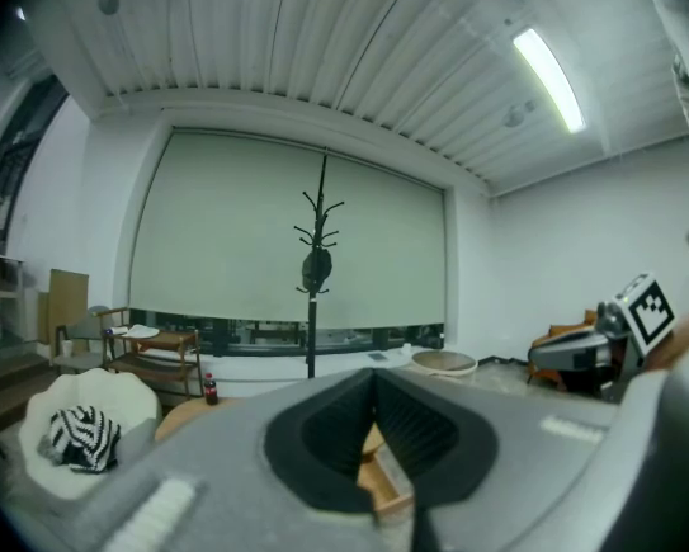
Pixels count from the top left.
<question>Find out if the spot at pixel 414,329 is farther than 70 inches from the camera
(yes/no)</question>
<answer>Yes</answer>
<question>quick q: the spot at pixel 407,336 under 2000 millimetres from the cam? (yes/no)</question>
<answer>No</answer>
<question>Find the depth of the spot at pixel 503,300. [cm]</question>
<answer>Roughly 229.3 centimetres.</answer>
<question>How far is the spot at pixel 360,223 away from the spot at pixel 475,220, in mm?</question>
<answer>About 1726 millimetres apart.</answer>
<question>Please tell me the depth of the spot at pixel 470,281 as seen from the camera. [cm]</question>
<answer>That's 215.9 centimetres.</answer>
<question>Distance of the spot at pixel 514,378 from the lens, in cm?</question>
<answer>The depth is 160.5 centimetres.</answer>
